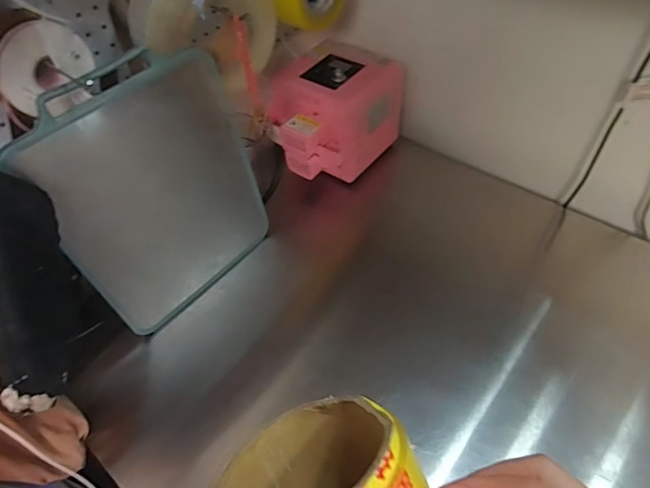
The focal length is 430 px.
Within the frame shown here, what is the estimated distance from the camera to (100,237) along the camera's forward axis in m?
0.569

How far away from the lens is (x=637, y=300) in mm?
894

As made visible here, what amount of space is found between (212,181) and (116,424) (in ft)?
1.594

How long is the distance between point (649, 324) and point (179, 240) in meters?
0.937

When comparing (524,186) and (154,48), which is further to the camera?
(524,186)

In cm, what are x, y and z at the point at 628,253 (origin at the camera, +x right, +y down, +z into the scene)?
(58.5, 1.8, 85.1)

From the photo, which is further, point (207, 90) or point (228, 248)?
point (228, 248)

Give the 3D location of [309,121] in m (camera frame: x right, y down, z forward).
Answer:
(-0.029, -0.224, 0.795)

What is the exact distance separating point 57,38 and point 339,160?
0.478 metres

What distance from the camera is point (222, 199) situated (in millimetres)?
715

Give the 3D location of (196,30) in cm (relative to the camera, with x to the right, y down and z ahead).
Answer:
(-20.8, -34.3, 69.7)

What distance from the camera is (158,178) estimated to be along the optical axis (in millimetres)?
612

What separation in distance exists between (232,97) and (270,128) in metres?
0.187

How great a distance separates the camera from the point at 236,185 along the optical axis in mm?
724

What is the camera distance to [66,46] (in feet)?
1.503

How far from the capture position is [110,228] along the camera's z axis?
57.9 centimetres

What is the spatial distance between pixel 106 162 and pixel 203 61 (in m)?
0.186

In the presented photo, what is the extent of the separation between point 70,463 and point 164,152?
452 millimetres

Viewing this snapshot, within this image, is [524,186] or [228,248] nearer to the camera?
[228,248]

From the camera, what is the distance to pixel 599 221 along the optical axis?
858 mm

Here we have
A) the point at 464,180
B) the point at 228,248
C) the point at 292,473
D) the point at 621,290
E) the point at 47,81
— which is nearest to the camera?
the point at 292,473

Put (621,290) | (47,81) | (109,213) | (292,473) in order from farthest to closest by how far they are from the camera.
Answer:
1. (621,290)
2. (109,213)
3. (47,81)
4. (292,473)

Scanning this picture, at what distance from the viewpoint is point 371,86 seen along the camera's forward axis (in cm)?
79.5
